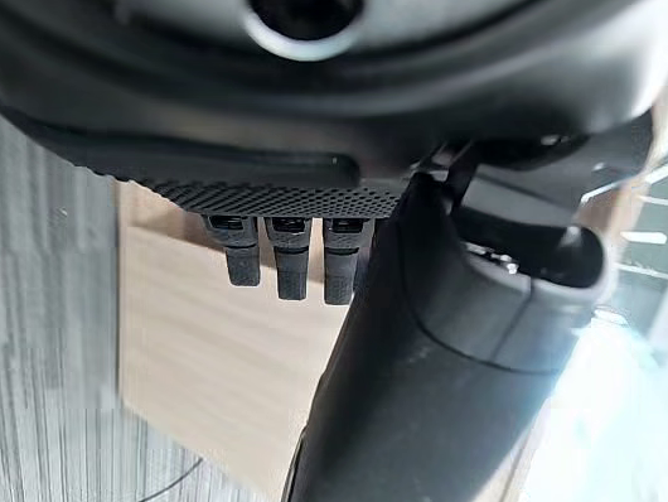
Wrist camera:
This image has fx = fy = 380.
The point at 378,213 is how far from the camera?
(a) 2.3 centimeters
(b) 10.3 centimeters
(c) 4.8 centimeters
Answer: (b)
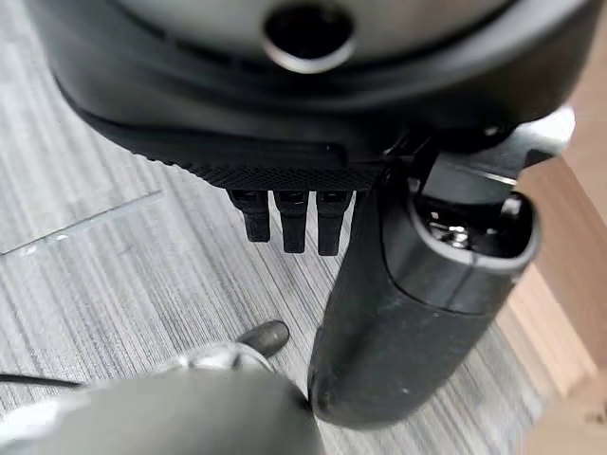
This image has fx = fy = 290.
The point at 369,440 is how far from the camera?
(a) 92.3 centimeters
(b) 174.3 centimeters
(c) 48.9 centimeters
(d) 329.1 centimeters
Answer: (c)
